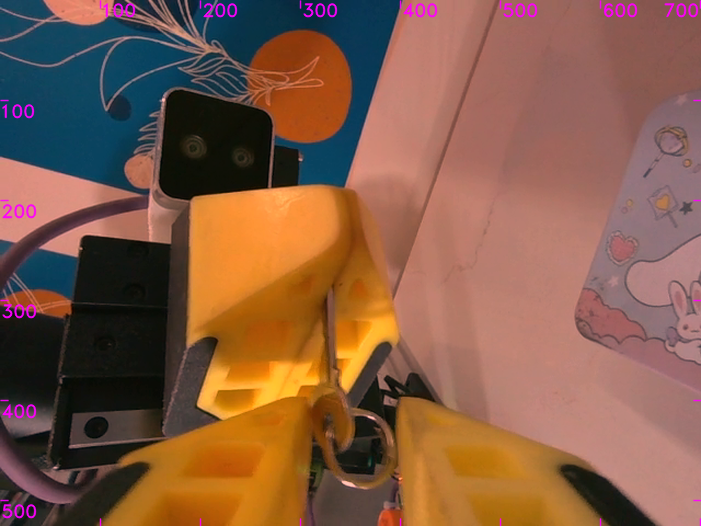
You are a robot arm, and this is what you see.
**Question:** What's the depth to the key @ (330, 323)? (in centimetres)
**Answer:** Roughly 8.9 cm from the viewpoint.

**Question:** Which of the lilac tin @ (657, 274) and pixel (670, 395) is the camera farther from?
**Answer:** It would be pixel (670, 395).

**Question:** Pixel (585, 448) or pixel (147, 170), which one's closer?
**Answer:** Pixel (585, 448) is closest.

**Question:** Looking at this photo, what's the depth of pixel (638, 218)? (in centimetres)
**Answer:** Pixel (638, 218) sits about 21.2 cm away.

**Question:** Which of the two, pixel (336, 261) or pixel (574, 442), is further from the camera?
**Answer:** Looks like pixel (574, 442).

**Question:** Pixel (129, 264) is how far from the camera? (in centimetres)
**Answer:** The depth is 13.7 cm.

